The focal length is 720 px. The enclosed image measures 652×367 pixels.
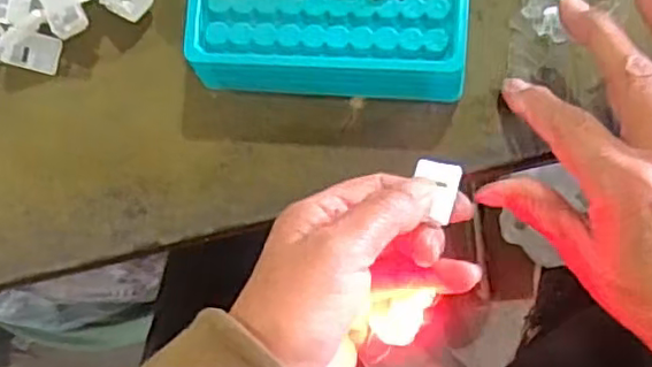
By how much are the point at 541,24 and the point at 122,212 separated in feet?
0.752

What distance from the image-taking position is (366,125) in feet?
1.200

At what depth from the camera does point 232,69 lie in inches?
13.89

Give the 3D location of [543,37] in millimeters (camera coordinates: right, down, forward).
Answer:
(108, -71, 365)

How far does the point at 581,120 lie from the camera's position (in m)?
0.322

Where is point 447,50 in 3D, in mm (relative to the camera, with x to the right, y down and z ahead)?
(57, -60, 340)

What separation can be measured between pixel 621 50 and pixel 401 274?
5.33 inches

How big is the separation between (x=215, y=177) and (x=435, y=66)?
12.0 centimetres

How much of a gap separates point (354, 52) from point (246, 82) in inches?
2.17

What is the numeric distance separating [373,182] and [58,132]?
0.547ft

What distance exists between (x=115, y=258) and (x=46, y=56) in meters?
0.111

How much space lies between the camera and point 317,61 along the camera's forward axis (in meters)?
0.349

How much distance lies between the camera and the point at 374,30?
1.128 feet

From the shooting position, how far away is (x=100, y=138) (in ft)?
1.221

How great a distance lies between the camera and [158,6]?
1.273 ft

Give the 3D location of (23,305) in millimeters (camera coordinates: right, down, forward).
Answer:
(-365, 150, 865)

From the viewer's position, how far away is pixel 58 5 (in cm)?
36.8

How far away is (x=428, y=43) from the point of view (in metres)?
0.341
